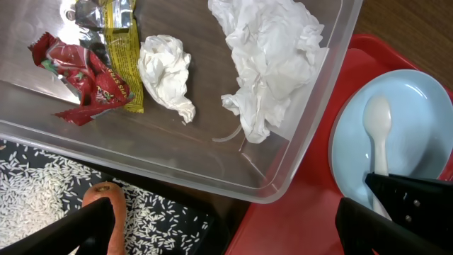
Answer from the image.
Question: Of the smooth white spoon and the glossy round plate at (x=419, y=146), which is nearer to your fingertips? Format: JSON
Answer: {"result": "smooth white spoon"}

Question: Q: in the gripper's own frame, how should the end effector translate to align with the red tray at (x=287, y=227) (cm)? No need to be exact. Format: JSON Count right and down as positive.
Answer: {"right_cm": 8, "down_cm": 18}

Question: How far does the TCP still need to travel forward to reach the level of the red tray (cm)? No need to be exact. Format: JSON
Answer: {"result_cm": 14}

